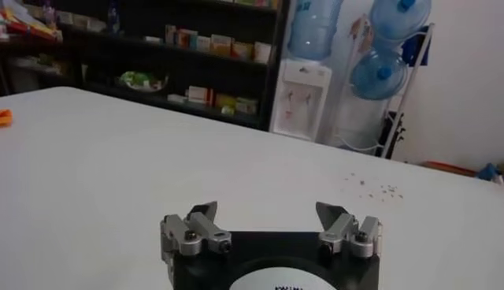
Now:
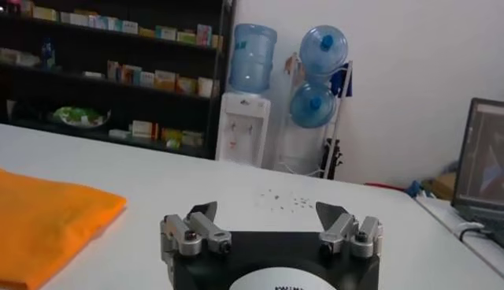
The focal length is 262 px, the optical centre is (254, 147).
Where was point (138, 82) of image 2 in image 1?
[194, 46]
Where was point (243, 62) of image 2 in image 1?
[305, 26]
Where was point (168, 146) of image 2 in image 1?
[223, 112]
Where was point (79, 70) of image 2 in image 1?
[141, 35]
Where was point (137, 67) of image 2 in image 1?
[193, 31]
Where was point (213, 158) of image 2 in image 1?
[267, 127]
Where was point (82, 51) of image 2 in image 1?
[142, 15]
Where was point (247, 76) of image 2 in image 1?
[308, 42]
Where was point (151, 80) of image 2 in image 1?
[207, 45]
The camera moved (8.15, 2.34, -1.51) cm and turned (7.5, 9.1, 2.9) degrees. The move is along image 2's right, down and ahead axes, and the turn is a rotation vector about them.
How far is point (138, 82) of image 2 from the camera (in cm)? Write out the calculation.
Match in image 1: (194, 46)
Lens distortion: small
Corrected for the turn = (194, 46) rotated by (-7.5, -9.1, -2.9) degrees = (147, 84)
Parallax in x = 147 − 138 = 9 px, too small to triangulate
Estimated depth ≈ 180.0 cm
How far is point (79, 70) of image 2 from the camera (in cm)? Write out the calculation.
Match in image 1: (141, 35)
Lens distortion: small
Corrected for the turn = (141, 35) rotated by (-7.5, -9.1, -2.9) degrees = (89, 73)
Parallax in x = 89 − 79 = 10 px
Pixels from centre = 89 − 254 = -165 px
Depth = (focal length × move right − pixels from centre × move ahead) ÷ parallax = (262 × 8.15 − (-165) × (-1.51)) ÷ 10 = (2135.3 − 249.15) ÷ 10 = 1886.15 ÷ 10 = 188.6 cm
